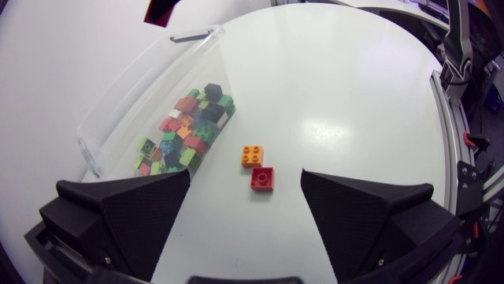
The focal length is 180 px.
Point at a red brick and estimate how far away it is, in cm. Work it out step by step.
Pixel: (262, 179)
Endpoints: (261, 166), (261, 191)
Apparent size = 191 − 166 = 25 px
True size ≈ 3.7 cm
Depth = focal length × true size / apparent size = 180 × 3.7 / 25 = 26.6 cm
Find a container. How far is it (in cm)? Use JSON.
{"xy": [118, 102], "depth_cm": 28.6}
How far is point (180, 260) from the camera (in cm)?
21.9
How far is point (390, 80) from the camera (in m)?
0.312
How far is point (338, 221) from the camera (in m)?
0.063
